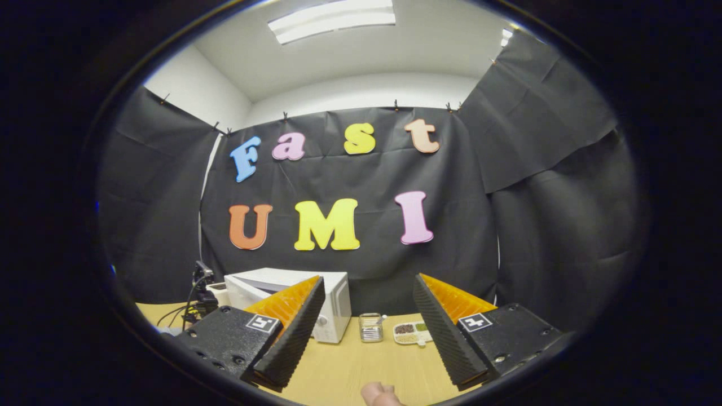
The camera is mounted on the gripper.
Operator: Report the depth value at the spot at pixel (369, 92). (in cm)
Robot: 128.2 cm
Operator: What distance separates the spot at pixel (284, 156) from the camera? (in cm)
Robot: 101.7 cm
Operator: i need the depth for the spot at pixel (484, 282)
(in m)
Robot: 0.710 m
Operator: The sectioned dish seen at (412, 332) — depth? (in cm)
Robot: 47.0 cm
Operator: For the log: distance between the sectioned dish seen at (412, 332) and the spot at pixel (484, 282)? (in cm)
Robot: 52.7 cm
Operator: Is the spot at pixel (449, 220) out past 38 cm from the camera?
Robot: Yes
